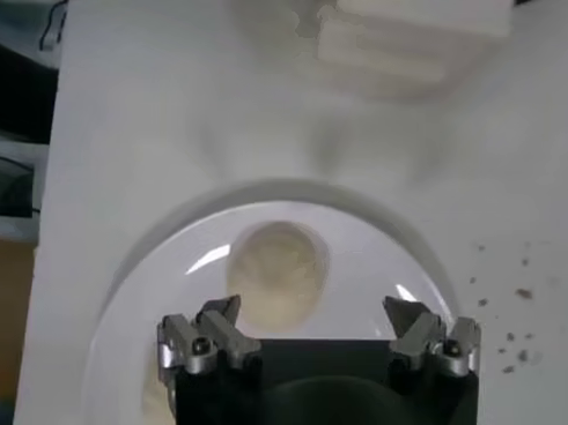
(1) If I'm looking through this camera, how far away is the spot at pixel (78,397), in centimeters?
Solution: That's 32.5 cm.
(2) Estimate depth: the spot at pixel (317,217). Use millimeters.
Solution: Looks like 326 mm.
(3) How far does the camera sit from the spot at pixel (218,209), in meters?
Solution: Its depth is about 0.345 m.
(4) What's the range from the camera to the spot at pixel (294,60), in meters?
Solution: Roughly 0.360 m.
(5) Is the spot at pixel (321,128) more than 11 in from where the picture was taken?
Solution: yep
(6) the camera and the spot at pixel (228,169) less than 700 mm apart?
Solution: yep
